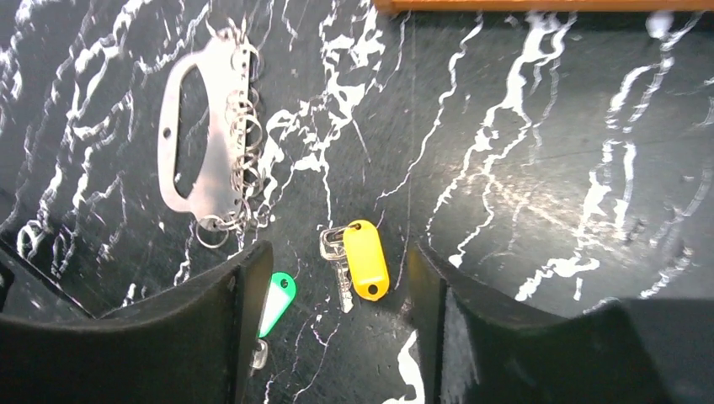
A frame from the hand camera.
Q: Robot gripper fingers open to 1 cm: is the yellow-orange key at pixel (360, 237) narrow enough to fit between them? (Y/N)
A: N.
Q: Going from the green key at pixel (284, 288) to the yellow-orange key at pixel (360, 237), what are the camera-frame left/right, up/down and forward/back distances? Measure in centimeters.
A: Right: 5.0 cm, up: 3.5 cm, back: 2.1 cm.
